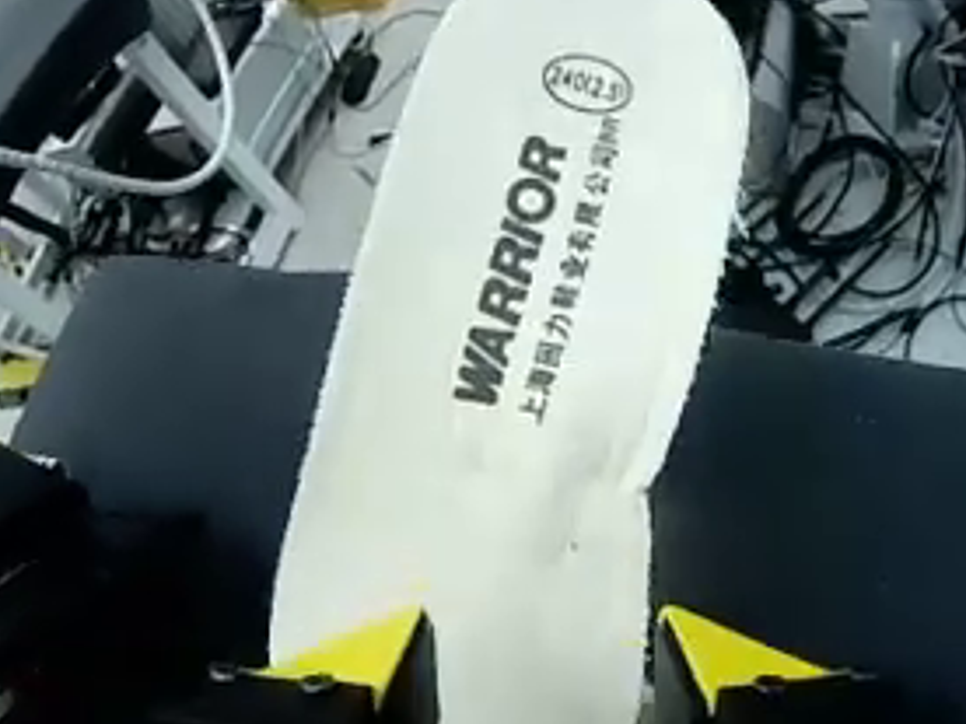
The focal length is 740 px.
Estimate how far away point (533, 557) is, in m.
0.142
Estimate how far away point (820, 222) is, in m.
1.088
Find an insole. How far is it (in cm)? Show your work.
Pixel: (537, 264)
Edges: (321, 397), (662, 461)
Span in the image = √((662 - 321)² + (461 - 397)²) = 347 px
True span ≈ 6.8 cm
Depth = focal length × true span / span in the image = 740 × 6.8 / 347 = 14.5 cm
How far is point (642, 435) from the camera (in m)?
0.139
